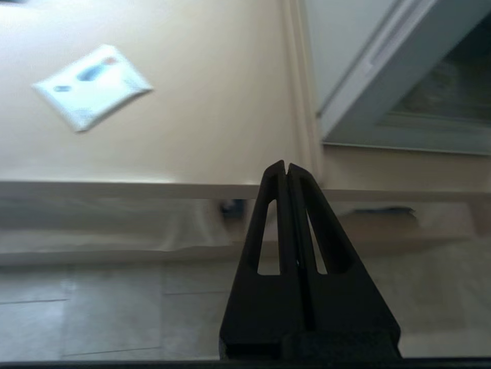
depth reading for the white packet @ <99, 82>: 19.5 in
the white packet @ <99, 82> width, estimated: 4.9 in
